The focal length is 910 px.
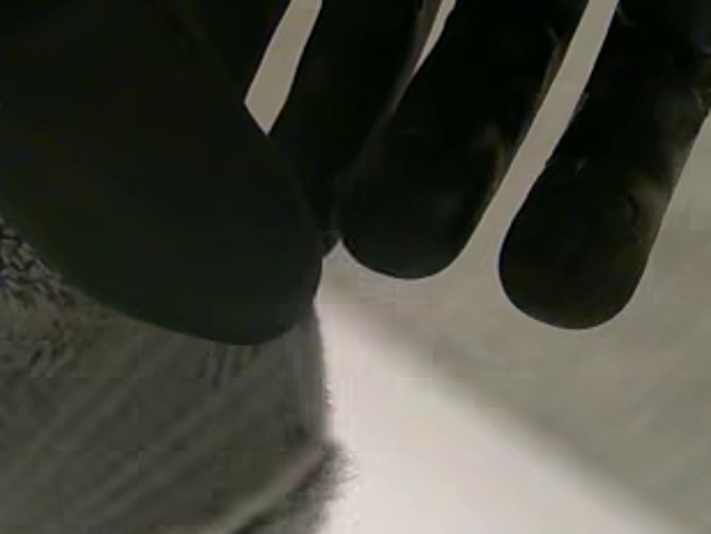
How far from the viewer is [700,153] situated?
0.603 metres

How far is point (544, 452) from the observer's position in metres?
0.628

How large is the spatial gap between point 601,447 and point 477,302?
132mm

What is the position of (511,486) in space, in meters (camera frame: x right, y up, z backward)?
(0.097, -0.137, -0.567)

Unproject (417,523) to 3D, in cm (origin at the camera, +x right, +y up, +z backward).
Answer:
(3.3, -13.9, -48.6)

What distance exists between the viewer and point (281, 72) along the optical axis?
2.178ft

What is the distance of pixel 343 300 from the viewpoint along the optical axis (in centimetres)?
66.8

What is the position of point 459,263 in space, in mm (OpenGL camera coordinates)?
(72, 2, -650)

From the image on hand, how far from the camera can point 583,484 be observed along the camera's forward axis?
617mm

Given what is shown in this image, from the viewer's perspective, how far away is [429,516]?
496mm

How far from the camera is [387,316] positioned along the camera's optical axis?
665 mm

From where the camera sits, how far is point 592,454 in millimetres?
642

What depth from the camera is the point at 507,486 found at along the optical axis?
0.563 m

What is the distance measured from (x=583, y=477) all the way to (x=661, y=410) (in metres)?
0.069
